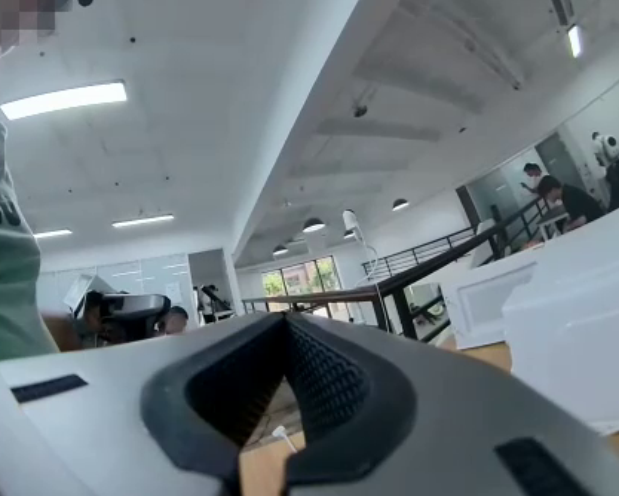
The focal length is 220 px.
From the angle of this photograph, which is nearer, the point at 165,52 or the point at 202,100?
the point at 165,52

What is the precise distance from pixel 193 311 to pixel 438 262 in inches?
199.58

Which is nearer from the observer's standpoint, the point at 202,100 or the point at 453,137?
the point at 202,100

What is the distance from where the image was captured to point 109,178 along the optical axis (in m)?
3.25

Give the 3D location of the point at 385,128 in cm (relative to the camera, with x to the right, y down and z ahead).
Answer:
(176.2, -262.7, 448.4)

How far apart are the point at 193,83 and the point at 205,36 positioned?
27.45 inches

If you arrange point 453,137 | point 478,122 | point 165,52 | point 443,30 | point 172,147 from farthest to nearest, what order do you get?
point 453,137
point 478,122
point 172,147
point 443,30
point 165,52

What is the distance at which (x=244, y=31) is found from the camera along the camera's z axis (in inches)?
64.67

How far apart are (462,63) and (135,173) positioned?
6.41 metres

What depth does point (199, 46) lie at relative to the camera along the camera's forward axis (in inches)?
64.56

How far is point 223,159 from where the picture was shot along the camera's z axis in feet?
12.95

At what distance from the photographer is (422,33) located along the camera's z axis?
2.04 meters

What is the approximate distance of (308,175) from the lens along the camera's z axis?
5363 millimetres

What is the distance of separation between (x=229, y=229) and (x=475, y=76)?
259.84 inches

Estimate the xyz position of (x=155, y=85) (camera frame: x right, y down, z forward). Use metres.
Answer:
(-1.880, -1.923, 1.897)

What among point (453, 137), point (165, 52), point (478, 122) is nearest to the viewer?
point (165, 52)

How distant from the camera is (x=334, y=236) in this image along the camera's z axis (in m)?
8.09

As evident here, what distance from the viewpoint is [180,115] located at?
2533 mm

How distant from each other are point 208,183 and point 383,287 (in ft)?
15.56

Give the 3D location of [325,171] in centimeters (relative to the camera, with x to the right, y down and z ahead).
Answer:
(44.3, -195.7, 554.1)

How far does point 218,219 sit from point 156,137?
9.409 ft

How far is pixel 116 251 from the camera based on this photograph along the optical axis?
4.41 metres

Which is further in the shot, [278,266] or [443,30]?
[278,266]
